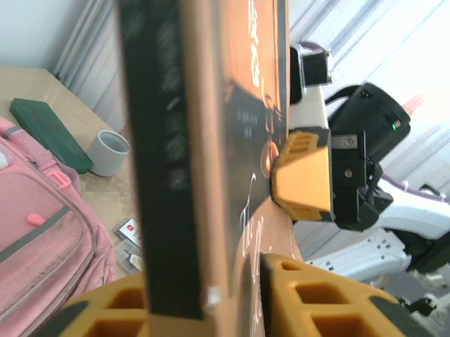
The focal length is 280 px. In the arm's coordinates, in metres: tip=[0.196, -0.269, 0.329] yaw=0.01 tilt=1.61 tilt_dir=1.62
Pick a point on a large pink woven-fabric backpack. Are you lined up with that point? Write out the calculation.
Large pink woven-fabric backpack: pixel (57, 248)
Spot straight below the gripper: below the image
Error right in the image: about -0.076 m
Error up in the image: about 0.202 m
Image right, in the arm's axes = (cos(yaw), sin(yaw)) = (cos(0.01), sin(0.01)) = (1.000, 0.010)
Image up, in the arm's axes = (-sin(yaw), cos(yaw)) = (-0.010, 1.000)
Move = error right * image right + error up * image up = -0.076 * (1.000, 0.010) + 0.202 * (-0.010, 1.000) = (-0.078, 0.201) m
New position = tip + move = (0.196, -0.269) + (-0.078, 0.201) = (0.118, -0.068) m
Length of the move = sqrt((-0.078)^2 + 0.201^2) = 0.216 m
Lined up (within 0.02 m)? 0.216 >= 0.02, so no
